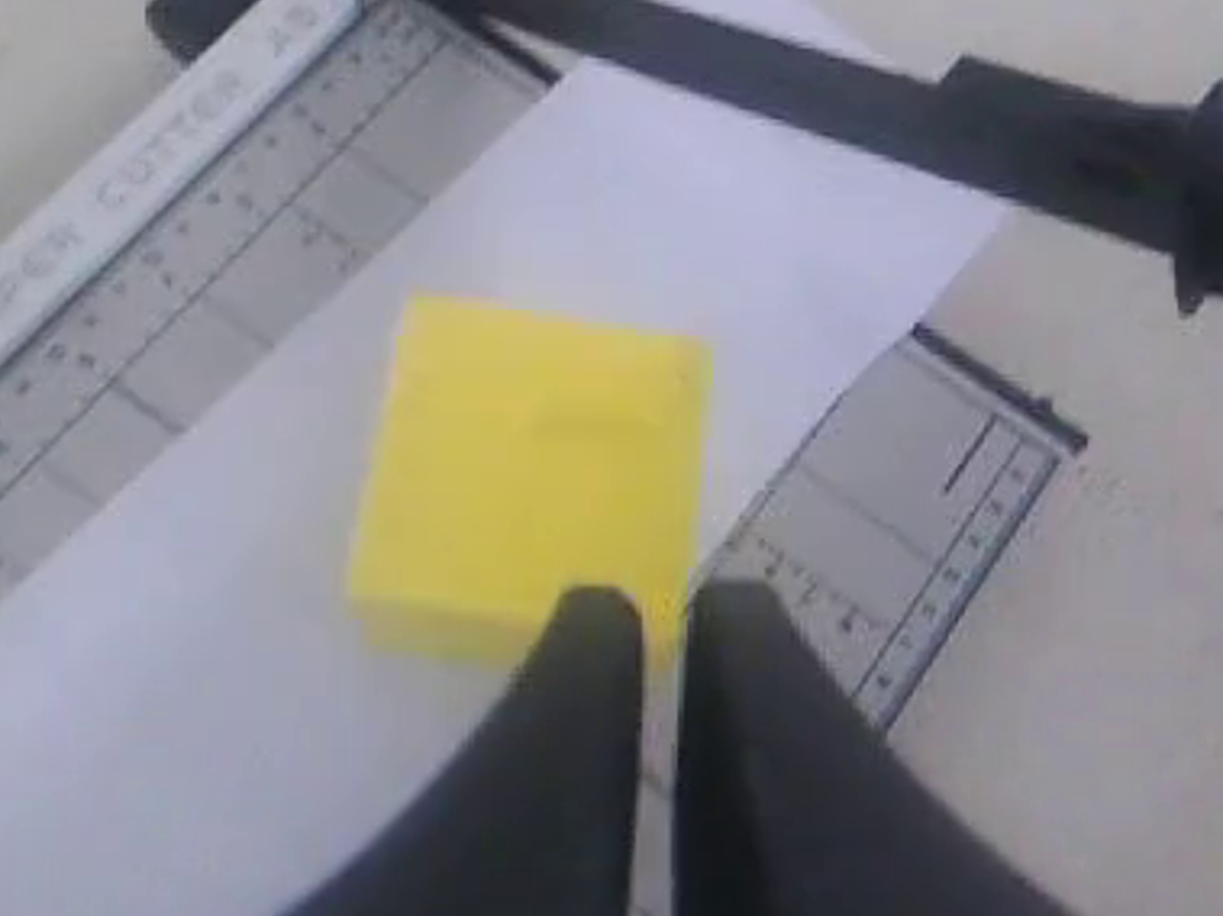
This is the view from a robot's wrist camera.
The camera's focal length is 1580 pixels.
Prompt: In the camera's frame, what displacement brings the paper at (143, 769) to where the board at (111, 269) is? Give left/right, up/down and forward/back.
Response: Left: 0.8 inches, then up: 3.9 inches, then forward: 1.5 inches.

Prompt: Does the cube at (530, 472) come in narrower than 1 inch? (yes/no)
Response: No.

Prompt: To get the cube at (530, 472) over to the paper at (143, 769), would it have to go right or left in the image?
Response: Left.

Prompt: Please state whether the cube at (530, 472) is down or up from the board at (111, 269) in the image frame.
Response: Down.

